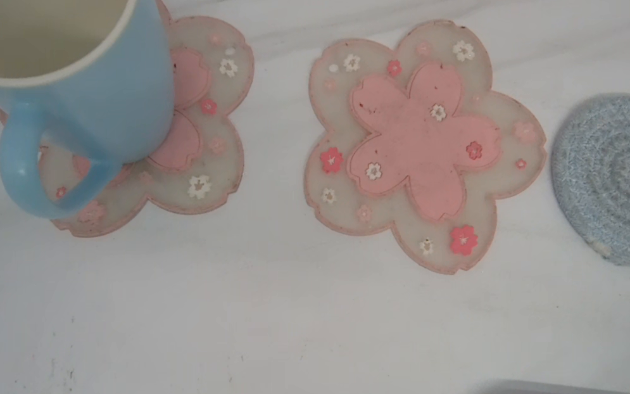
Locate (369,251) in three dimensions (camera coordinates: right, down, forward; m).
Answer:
(0.032, 0.031, 0.252)

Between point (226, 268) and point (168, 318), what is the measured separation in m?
0.041

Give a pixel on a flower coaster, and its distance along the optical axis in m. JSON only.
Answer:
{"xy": [220, 152], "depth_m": 0.260}

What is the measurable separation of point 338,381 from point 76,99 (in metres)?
0.180

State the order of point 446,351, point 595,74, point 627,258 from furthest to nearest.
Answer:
point 595,74 → point 627,258 → point 446,351

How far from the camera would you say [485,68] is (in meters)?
0.292

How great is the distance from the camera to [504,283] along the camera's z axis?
0.254 meters

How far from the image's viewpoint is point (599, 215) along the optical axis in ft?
0.874

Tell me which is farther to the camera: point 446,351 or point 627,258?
point 627,258

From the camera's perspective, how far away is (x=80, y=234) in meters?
0.240

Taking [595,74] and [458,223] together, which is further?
[595,74]

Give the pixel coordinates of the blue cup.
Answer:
[43,40]

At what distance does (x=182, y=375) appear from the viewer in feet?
0.734

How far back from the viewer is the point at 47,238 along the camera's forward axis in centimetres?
23.8

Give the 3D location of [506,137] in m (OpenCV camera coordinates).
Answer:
(0.121, -0.033, 0.279)

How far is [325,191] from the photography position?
25.9 cm

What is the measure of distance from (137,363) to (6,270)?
0.089m

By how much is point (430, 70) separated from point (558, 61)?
8.8 cm

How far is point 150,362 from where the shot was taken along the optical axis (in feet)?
0.736
